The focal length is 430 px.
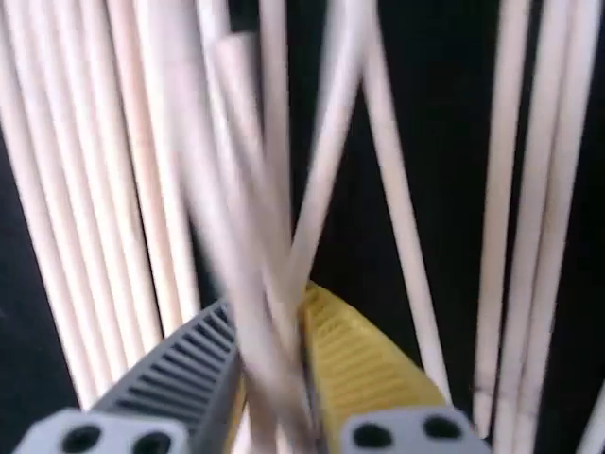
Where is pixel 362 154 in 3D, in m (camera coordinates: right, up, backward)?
(0.015, 0.014, -0.092)

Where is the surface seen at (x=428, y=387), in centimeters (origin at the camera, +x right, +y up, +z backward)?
(3.4, -4.2, -10.9)

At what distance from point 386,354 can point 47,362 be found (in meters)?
0.094

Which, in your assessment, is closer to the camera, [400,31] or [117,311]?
[400,31]

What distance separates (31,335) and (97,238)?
3.7 cm

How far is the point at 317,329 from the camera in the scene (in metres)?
0.131

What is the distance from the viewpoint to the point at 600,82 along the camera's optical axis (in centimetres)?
8.3

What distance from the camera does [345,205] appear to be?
0.097 metres

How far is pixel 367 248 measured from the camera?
100mm

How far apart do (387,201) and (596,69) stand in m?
0.047

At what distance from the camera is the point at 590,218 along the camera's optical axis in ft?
0.310

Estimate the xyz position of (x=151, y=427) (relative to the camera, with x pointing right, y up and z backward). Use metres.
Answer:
(-0.030, -0.043, -0.091)

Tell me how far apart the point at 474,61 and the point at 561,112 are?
2.1cm

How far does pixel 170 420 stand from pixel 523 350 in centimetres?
8.7

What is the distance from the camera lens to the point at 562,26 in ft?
0.265

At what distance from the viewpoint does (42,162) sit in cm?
9.7

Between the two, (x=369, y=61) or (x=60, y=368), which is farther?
(x=60, y=368)

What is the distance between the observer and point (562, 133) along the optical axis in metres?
0.088

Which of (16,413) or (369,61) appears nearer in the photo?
(369,61)

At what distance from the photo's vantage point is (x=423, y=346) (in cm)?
10.8

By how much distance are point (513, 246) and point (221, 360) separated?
80 mm
